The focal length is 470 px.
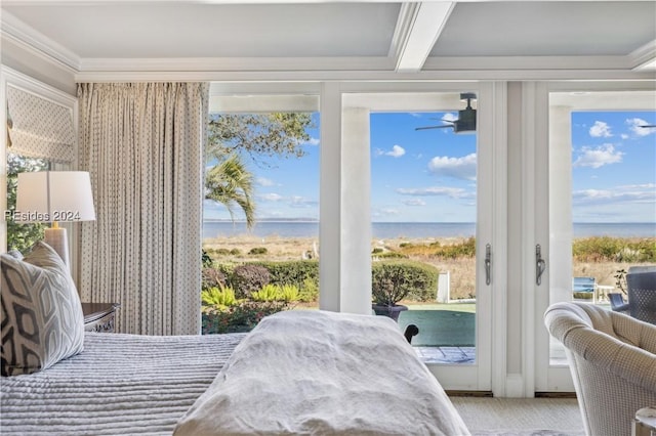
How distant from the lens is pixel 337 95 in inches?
139

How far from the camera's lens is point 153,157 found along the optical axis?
3451mm

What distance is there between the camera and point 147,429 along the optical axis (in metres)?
1.25

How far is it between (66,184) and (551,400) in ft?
11.7

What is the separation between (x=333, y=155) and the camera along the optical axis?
3514 millimetres

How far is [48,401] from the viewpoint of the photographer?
1402 mm

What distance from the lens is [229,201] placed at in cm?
363

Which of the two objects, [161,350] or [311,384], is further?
[161,350]

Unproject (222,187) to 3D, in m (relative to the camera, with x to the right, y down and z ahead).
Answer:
(-0.81, -0.23, 3.63)

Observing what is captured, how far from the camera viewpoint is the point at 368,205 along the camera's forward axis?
3.60 m

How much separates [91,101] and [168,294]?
1534 millimetres

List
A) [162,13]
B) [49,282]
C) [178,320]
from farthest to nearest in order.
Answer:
1. [178,320]
2. [162,13]
3. [49,282]

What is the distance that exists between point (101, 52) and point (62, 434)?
282 centimetres

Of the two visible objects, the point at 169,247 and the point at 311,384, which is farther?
the point at 169,247

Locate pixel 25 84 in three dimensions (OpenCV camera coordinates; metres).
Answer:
(-1.87, -0.82, 2.89)

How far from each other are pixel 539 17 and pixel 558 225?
5.22 feet

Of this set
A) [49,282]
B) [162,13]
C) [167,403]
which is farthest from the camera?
[162,13]

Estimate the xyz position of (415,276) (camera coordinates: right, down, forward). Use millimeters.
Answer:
(676, 455, 3613)

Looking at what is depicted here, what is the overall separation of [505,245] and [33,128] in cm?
333

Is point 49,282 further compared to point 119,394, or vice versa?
point 49,282

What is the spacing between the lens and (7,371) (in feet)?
5.26

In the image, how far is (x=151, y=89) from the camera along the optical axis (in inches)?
136

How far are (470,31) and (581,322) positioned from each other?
71.1 inches
